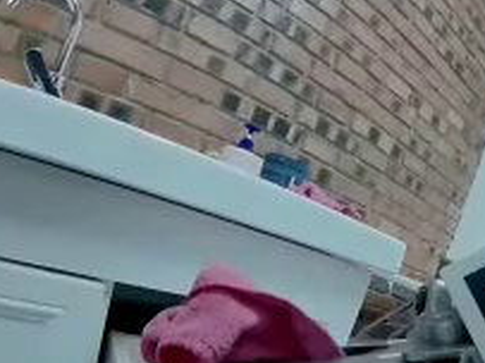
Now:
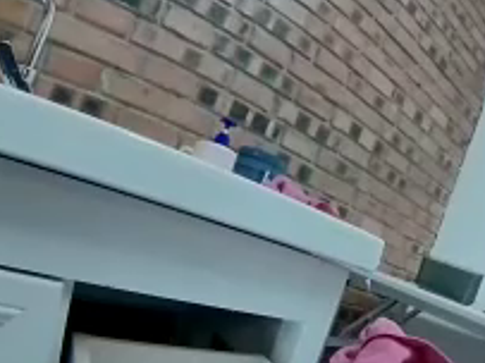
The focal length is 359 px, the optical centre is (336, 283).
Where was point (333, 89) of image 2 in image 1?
[352, 94]
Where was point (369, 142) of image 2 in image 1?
[387, 145]
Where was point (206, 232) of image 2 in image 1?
[240, 236]
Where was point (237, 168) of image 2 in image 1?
[264, 173]
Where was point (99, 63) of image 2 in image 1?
[125, 69]
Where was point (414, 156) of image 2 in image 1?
[431, 159]
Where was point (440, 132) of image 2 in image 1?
[457, 135]
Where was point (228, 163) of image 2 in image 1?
[254, 168]
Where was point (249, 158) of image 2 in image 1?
[276, 164]
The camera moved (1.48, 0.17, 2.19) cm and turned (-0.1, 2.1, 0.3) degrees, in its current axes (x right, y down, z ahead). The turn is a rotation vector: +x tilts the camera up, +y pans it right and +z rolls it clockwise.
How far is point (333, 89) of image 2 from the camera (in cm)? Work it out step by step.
In image 1: (352, 94)
Lens distortion: too large to triangulate
Depth ~ 91.5 cm
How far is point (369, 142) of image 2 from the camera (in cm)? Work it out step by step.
In image 1: (387, 145)
Lens distortion: too large to triangulate
Depth ~ 104.8 cm
